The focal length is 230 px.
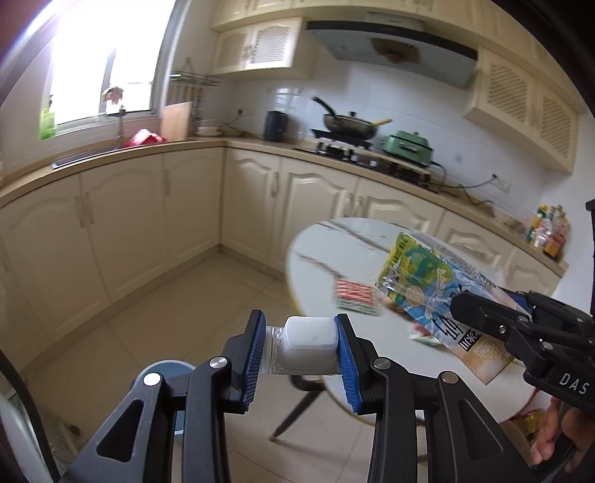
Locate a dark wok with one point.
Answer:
(350, 123)

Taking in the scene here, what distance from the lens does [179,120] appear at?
134.8 centimetres

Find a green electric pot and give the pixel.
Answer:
(407,145)

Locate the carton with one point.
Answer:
(427, 293)

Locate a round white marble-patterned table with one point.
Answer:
(323, 252)

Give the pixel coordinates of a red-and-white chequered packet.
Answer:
(354, 293)
